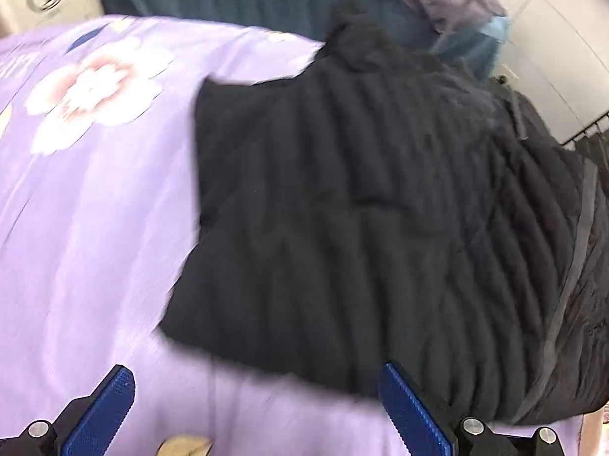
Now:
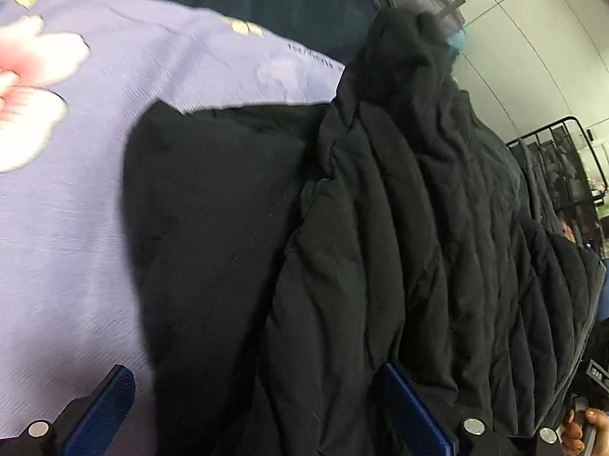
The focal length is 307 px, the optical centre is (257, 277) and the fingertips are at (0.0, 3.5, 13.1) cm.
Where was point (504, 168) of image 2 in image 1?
[471, 98]
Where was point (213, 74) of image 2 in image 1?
[254, 66]
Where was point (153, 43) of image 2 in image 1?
[214, 51]
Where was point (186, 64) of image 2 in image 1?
[236, 61]
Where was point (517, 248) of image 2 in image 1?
[487, 155]
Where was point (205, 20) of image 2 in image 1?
[250, 34]
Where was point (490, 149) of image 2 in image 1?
[457, 86]
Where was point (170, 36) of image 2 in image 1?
[226, 45]
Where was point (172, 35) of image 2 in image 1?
[227, 45]
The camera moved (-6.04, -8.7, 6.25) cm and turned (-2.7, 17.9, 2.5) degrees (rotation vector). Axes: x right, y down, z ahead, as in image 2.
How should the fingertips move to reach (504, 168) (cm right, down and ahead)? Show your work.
Match in image 1: (471, 98)
Lens distortion: noticeable, but triangulation still works here
With the camera's turn undone = (471, 98) rotated by (2.7, -17.9, -2.5) degrees = (347, 99)
Disparity in x = 347 − 504 = -157 px
Pixels from centre = 347 − 257 = 90 px
Depth = (focal length × move right − pixels from centre × move ahead) / disparity = (307 × (-6.04) − 90 × 6.25) / (-157) = (-1854.28 − 562.5) / (-157) = -2416.78 / (-157) = 15.4 cm
Right of the camera ≈ 17.6 cm
Down from the camera ≈ -7.8 cm
From the fingertips = (right, down, depth) − fingertips = (17.6, -7.8, 15.4) − (0.0, 3.5, 13.1) = (17.6, -11.3, 2.3) cm
Is that point where the fingertips would close? no
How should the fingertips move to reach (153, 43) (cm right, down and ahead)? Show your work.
Match in image 1: (214, 51)
Lens distortion: too large to triangulate
Estimated depth ≈ 16.1 cm
Right of the camera ≈ -7.4 cm
Down from the camera ≈ -16.7 cm
From the fingertips = (right, down, depth) − fingertips = (-7.4, -16.7, 16.1) − (0.0, 3.5, 13.1) = (-7.4, -20.2, 3.0) cm
Is that point where the fingertips would close? no
